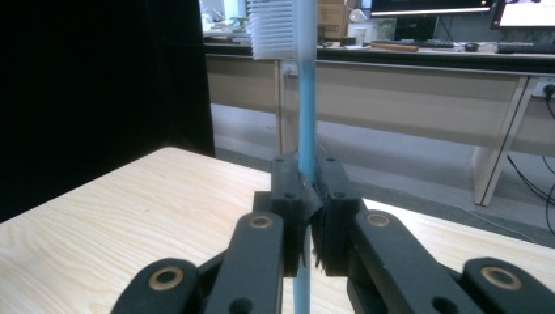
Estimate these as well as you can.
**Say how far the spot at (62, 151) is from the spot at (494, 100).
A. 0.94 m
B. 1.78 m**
B

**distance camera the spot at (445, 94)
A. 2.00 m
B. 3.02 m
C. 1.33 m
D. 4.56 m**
C

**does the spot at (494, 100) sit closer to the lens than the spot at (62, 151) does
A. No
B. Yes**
A

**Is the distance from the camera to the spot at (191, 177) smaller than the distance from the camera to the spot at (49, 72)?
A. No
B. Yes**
B

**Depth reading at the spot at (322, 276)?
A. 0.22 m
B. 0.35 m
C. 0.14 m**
B

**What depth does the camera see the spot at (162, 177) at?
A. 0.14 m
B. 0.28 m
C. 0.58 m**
C

